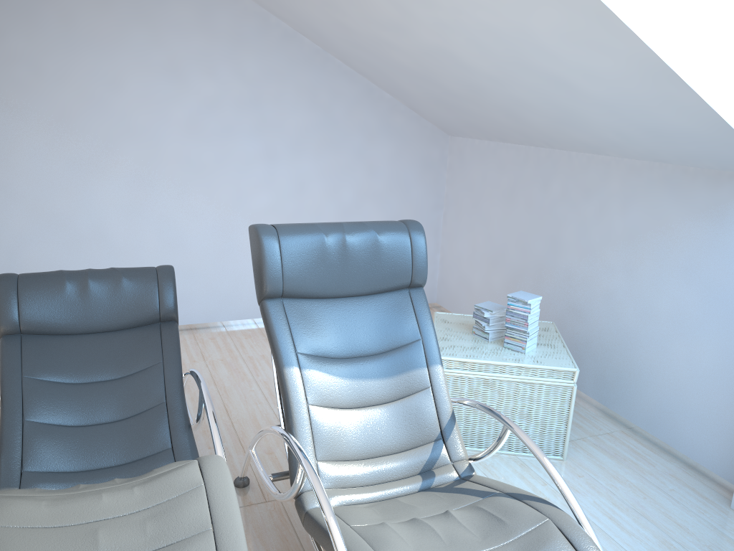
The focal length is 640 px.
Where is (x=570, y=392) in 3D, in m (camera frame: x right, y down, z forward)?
(1.03, 0.59, 3.20)

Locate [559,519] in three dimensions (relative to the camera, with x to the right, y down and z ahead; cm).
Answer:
(58, 74, 192)

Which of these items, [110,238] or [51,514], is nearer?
[51,514]

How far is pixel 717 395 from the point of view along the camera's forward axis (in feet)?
10.2

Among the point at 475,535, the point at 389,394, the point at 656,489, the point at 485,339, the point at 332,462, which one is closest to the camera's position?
the point at 475,535

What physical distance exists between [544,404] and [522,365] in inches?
9.4

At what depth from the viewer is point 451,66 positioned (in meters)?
3.59

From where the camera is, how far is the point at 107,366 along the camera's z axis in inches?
105

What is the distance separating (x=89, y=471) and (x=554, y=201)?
312cm

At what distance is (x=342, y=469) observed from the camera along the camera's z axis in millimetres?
2305

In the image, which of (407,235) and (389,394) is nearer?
(389,394)

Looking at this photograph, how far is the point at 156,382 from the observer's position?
264 centimetres

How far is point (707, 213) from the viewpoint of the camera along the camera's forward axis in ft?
10.2

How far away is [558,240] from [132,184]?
9.59ft

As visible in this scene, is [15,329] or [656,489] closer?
[15,329]

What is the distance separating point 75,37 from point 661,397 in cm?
414

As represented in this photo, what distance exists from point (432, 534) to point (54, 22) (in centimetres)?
384

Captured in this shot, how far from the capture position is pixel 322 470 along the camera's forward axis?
7.45 feet

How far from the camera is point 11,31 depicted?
3933 mm

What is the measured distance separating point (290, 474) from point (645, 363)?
223cm

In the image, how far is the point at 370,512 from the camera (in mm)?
2127

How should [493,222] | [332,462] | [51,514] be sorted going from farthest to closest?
[493,222] > [332,462] > [51,514]

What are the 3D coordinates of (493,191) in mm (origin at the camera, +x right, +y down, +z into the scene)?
(949, -632, 4768)
